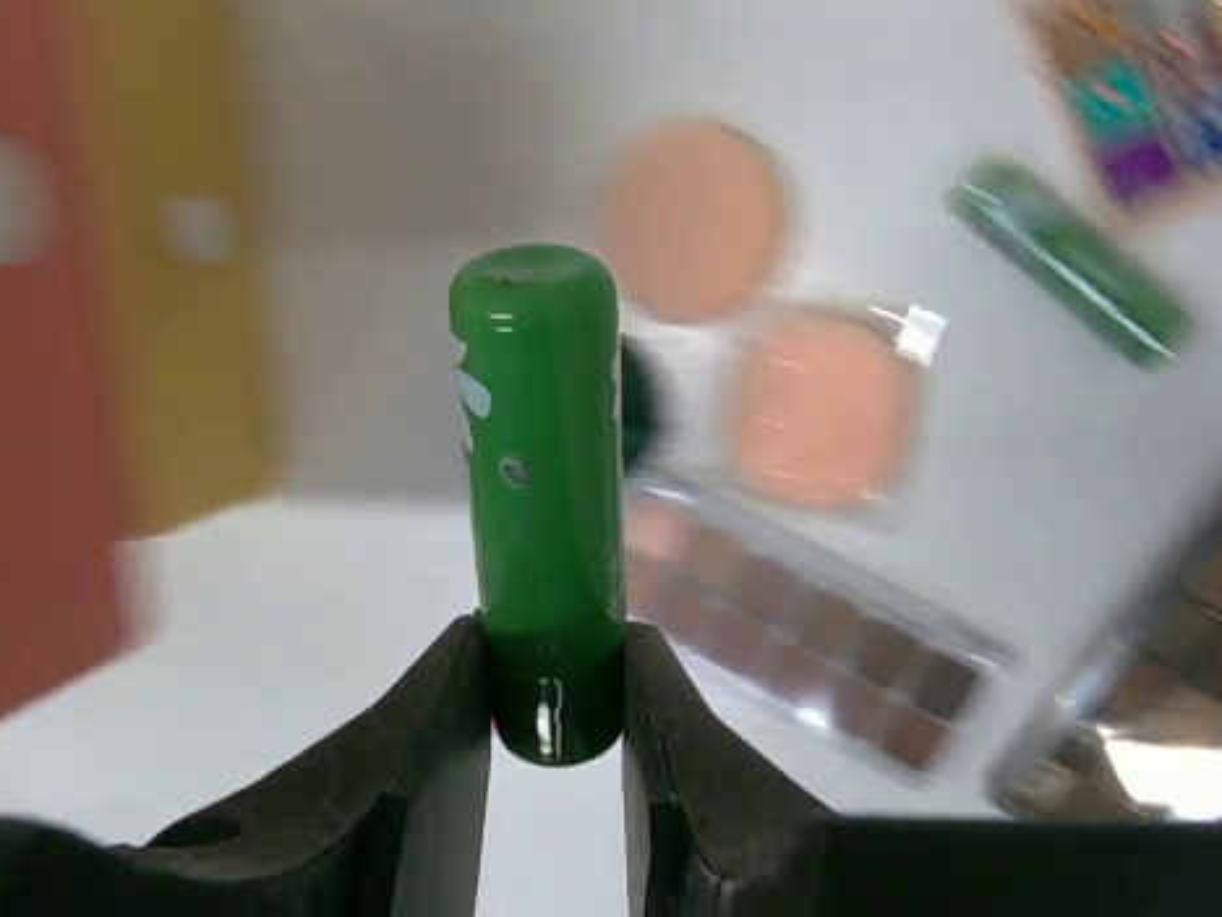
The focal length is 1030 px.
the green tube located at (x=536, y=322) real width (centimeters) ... 1.8
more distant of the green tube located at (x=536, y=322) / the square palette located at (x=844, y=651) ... square palette
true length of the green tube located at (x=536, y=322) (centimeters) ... 6.7
